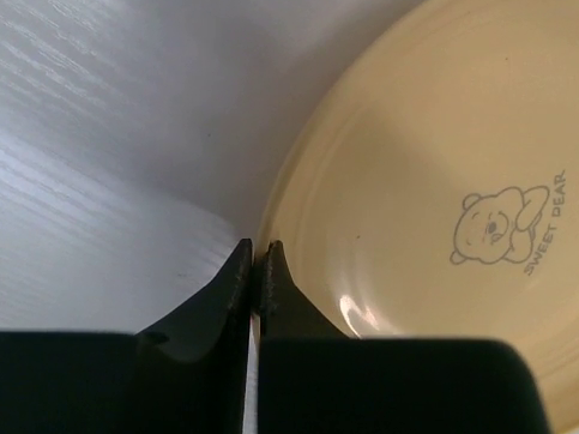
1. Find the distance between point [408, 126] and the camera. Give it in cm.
About 14.9 centimeters
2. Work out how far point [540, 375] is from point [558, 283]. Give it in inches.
About 1.9 inches
